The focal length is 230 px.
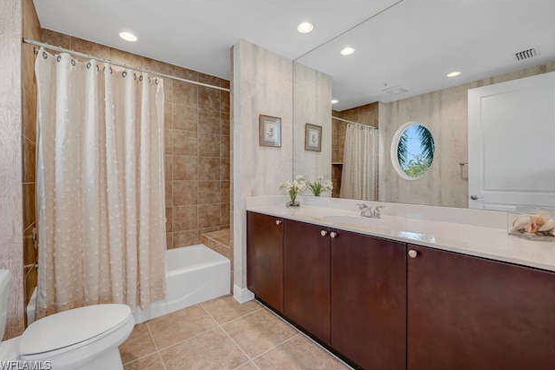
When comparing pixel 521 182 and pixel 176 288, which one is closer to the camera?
pixel 521 182

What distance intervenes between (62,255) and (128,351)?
773mm

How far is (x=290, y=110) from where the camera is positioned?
2427 millimetres

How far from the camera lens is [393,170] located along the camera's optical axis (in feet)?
5.85

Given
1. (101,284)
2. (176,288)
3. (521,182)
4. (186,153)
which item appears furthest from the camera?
(186,153)

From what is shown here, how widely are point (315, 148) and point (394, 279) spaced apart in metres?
1.52

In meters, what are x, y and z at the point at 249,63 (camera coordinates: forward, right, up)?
(2.13, -0.25, 1.11)

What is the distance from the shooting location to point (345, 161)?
6.96 ft

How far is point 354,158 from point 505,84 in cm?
101

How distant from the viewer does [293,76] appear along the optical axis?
95.9 inches

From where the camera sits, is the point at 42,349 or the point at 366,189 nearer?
the point at 42,349

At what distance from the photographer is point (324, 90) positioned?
2277 mm

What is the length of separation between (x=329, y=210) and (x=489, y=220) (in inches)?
40.9

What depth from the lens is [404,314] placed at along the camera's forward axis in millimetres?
1067

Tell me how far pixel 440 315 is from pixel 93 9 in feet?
9.34

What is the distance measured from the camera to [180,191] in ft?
8.90

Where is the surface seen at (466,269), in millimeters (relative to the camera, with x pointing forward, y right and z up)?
(893, 721, -322)

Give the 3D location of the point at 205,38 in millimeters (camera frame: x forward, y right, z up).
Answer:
(2079, -641, 1312)

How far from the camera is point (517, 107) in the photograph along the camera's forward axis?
122 centimetres

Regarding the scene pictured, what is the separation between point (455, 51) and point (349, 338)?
185cm

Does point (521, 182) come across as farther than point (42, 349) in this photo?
Yes

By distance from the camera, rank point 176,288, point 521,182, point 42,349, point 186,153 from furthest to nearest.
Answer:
1. point 186,153
2. point 176,288
3. point 521,182
4. point 42,349

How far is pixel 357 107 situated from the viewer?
201cm
